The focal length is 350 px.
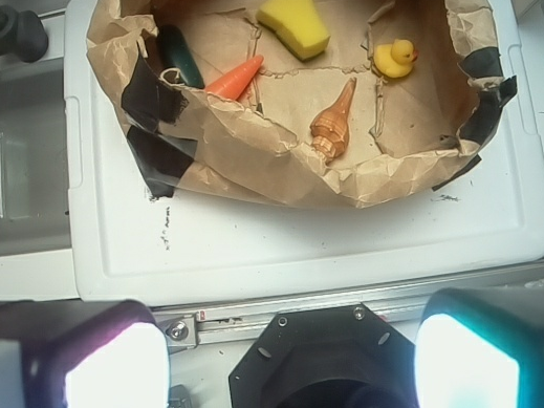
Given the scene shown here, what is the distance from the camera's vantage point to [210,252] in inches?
11.33

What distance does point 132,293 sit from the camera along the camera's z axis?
287 mm

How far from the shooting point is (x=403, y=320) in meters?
0.279

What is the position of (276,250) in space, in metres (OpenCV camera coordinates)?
(0.003, 0.038, 0.286)

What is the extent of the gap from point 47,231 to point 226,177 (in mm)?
194

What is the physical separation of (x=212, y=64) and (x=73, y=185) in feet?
0.523

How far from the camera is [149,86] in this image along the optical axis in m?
0.194

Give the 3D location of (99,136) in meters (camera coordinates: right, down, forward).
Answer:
(-0.151, -0.058, 0.298)

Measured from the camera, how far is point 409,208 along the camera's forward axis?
0.284 meters

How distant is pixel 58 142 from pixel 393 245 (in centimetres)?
31.2

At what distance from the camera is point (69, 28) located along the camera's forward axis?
30.8 centimetres

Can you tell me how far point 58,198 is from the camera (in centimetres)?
30.8

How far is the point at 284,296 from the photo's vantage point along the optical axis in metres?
0.284

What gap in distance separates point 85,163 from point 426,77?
30.5 cm

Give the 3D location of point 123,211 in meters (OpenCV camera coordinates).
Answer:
(-0.126, 0.006, 0.293)

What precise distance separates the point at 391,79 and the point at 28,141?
13.21 inches

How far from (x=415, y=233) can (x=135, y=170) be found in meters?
0.242

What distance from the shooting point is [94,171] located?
0.972 ft
